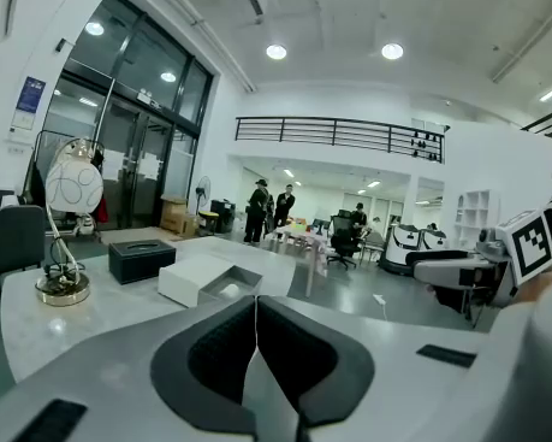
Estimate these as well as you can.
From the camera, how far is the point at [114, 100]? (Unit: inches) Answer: Depth: 78.9 in.
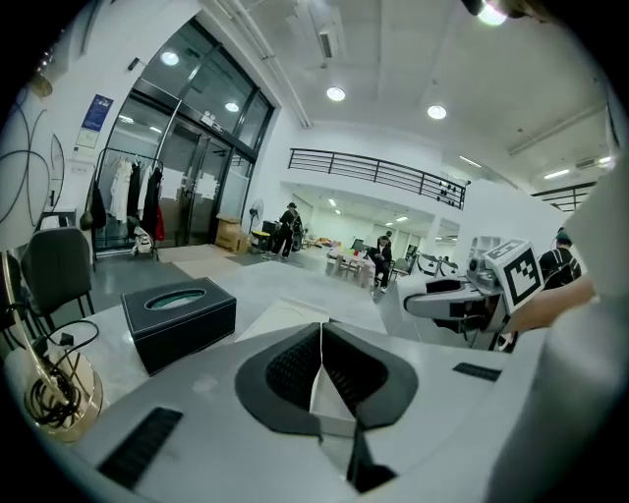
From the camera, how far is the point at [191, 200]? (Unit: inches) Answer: Depth: 94.7 in.
